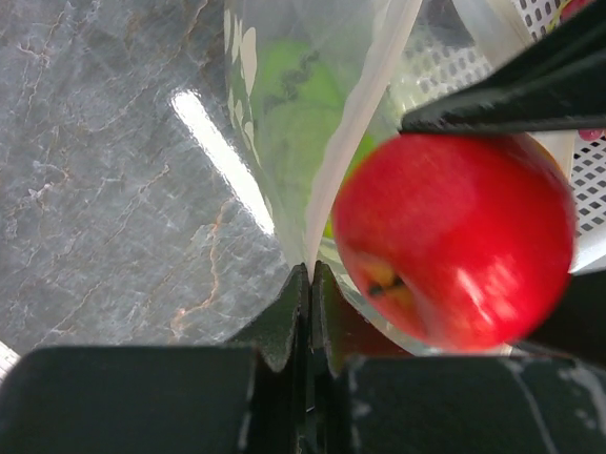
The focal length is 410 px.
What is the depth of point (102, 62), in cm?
31.3
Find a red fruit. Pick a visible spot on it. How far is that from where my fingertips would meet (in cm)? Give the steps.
Where the fingertips would meet: pixel (311, 272), depth ≈ 14.9 cm
Red fruit: pixel (453, 226), depth ≈ 11.0 cm
Forward = object depth - fingertip depth = 11.0 - 14.9 = -3.9 cm
Right of the fingertips ≈ 3.8 cm
Down from the fingertips ≈ -1.7 cm
Total distance = √(forward² + right² + down²) = √((-3.9)² + 3.8² + (-1.7)²) = 5.7 cm
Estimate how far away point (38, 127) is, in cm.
32.2
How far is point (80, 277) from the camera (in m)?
0.374
